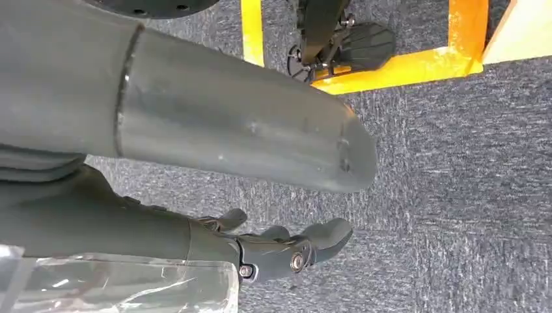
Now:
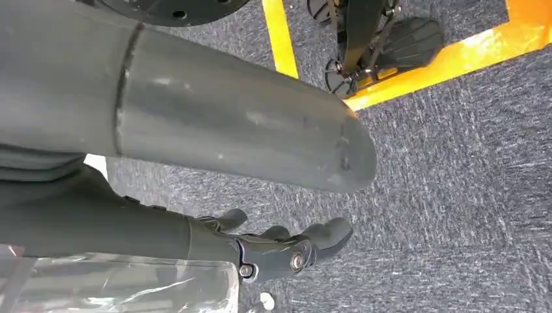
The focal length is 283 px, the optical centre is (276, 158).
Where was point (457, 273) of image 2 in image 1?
[367, 251]
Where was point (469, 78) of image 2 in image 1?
[408, 89]
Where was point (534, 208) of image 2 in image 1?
[432, 207]
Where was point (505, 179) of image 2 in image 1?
[417, 180]
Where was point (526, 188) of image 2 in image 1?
[430, 189]
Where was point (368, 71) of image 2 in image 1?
[324, 65]
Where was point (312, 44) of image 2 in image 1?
[280, 24]
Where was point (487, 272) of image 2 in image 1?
[389, 252]
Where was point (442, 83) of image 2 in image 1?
[386, 88]
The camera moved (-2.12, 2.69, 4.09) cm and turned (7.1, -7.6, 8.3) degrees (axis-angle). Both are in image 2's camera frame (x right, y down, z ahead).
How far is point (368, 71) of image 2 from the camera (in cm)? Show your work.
Same point in image 1: (324, 65)
Lens distortion: small
Corrected for the turn = (324, 65) rotated by (-7.1, 7.6, -8.3) degrees = (350, 92)
Parallax in y = 92 - 71 = 21 px
Pixels from centre = 92 - 158 = -66 px
Depth = (focal length × move down - pixels from centre × move ahead) / parallax = (283 × 2.69 - (-66) × 4.09) / 21 = (761.27 - (-269.94)) / 21 = 1031.21 / 21 = 49.1 cm
